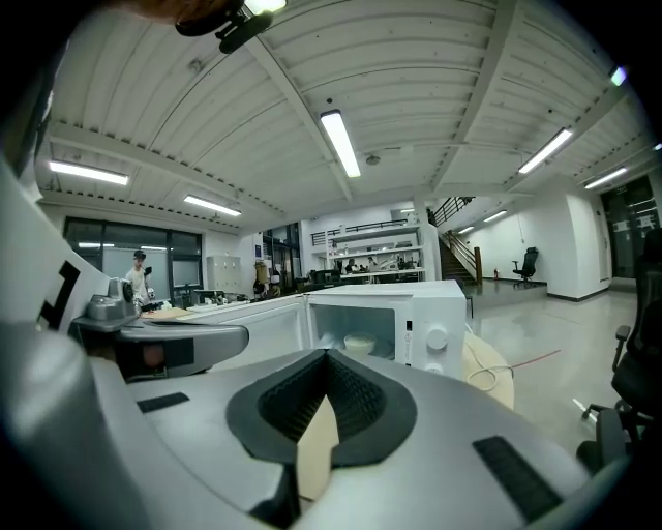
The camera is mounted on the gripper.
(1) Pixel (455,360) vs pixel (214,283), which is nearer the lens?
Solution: pixel (455,360)
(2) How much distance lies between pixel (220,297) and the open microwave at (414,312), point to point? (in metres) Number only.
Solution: 2.58
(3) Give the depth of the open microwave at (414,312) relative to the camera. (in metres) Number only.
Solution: 0.28
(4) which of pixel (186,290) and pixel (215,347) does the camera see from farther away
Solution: pixel (186,290)
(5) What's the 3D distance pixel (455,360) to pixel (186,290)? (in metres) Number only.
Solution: 5.16
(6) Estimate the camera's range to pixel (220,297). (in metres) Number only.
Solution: 2.11
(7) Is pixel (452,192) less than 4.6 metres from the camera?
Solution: yes
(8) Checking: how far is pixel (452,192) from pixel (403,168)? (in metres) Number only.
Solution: 1.39
